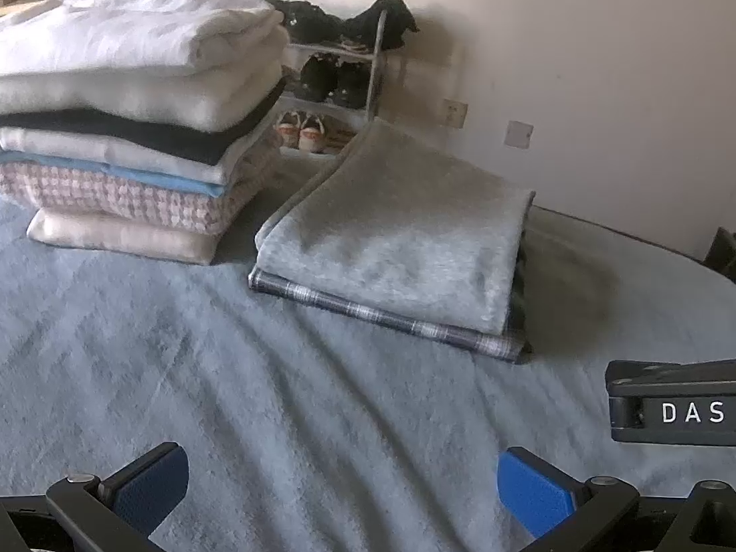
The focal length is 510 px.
**Suppose a sheet of paper hides the photo's left half. Would most of the blue bed cover @ column 139, row 375 be hidden?**
Yes

**Which way should the camera pan to bring the blue bed cover @ column 139, row 375 to the centre of the view, right or left?**
Left

